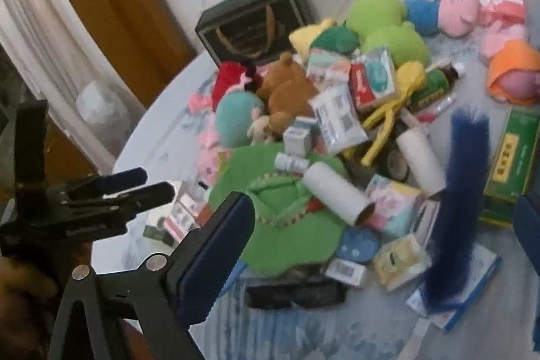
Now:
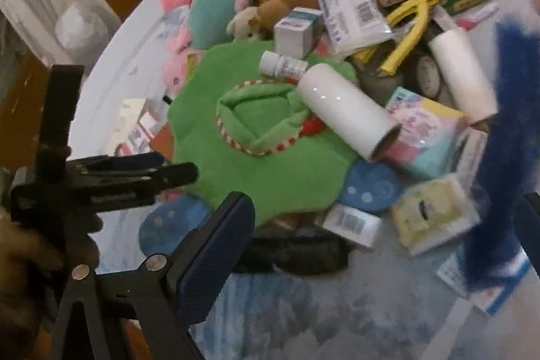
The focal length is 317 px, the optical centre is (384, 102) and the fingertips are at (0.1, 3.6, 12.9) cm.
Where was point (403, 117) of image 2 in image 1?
[377, 196]
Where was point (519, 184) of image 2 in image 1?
[462, 239]
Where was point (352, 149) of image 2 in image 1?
[342, 220]
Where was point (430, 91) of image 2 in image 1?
[399, 174]
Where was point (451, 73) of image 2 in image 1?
[412, 162]
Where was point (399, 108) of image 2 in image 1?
[375, 189]
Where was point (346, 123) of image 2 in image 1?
[337, 202]
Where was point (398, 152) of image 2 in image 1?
[375, 220]
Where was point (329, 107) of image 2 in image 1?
[325, 192]
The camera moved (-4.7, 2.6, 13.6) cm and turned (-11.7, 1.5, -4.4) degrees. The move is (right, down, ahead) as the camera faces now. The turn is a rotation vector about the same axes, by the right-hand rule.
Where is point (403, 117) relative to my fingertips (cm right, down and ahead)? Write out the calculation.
Same point in image 1: (377, 196)
Lens distortion: small
With the camera's turn undone = (377, 196) rotated by (11.7, -1.5, 4.4) degrees = (365, 128)
Shift in x = 365 - 403 = -38 px
Pixels from centre = 365 - 384 = -19 px
Depth = (focal length · move right - pixels from centre · move ahead) / shift = (317 · (-4.7) - (-19) · 13.6) / (-38) = (-1489.9 - (-258.4)) / (-38) = -1231.5 / (-38) = 32.4 cm
Right of the camera = (x - centre x) · depth / focal length = (403 - 384) · 32.4 / 317 = 1.9 cm
Down from the camera = (y - centre y) · depth / focal length = (117 - 102) · 32.4 / 317 = 1.5 cm
Offset = (right, down, depth) - fingertips = (1.9, 1.5, 32.4) - (0.1, 3.6, 12.9) = (1.8, -2.1, 19.5) cm
If I closed now, would that point be between the fingertips? no
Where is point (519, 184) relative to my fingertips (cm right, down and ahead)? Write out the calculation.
Same point in image 1: (462, 239)
Lens distortion: too large to triangulate
Depth ≈ 27.4 cm
Right of the camera ≈ 12.9 cm
Down from the camera ≈ 7.8 cm
Offset = (right, down, depth) - fingertips = (12.9, 7.8, 27.4) - (0.1, 3.6, 12.9) = (12.8, 4.2, 14.5) cm
If I closed now, would that point be between the fingertips? no
